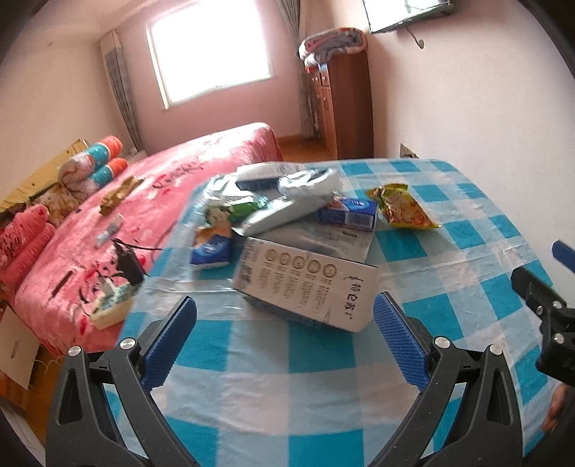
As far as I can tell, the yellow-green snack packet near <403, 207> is 27 cm from the camera.
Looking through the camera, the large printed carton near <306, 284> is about 18 cm away.
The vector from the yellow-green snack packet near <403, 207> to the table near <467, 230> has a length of 11 cm.
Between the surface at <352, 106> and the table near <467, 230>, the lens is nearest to the table near <467, 230>.
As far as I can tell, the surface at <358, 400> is 13 cm from the camera.
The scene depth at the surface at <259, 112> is 234 cm.
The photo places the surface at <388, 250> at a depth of 25 cm.
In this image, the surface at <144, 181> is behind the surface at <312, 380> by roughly 88 cm.
